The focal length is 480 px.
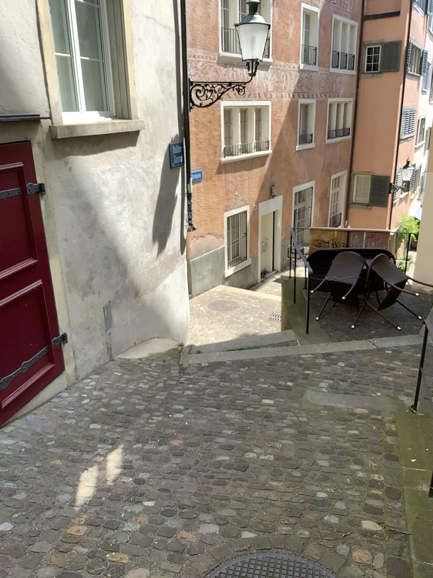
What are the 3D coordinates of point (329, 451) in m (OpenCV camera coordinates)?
(0.76, 1.11, 3.27)

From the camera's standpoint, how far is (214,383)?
4.59 meters

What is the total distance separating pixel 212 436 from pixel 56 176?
7.71 ft

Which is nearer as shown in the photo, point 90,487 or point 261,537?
point 261,537

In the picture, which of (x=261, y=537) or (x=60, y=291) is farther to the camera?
(x=60, y=291)

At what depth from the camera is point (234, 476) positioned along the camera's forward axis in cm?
295

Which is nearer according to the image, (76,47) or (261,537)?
(261,537)

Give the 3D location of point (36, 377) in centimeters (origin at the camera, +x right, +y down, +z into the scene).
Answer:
(-143, 71, 382)

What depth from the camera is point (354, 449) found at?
10.8 ft

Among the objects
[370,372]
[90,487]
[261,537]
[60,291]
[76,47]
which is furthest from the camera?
[370,372]

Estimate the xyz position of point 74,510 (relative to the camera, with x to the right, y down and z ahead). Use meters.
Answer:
(-0.77, 1.20, 2.61)

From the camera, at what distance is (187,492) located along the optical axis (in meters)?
2.78

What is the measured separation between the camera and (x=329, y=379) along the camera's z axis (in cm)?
474

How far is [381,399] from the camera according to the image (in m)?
4.22

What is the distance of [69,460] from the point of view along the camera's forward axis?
312 cm

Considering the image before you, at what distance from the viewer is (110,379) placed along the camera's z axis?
455cm

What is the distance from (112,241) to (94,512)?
2804 mm

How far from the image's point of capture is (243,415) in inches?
152

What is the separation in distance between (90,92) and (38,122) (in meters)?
1.14

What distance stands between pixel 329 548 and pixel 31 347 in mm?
2561

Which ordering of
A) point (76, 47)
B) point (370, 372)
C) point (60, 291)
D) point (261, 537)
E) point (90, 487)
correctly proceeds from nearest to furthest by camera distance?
1. point (261, 537)
2. point (90, 487)
3. point (60, 291)
4. point (76, 47)
5. point (370, 372)

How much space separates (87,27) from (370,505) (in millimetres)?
4548

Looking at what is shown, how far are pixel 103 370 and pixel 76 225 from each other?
4.79 ft
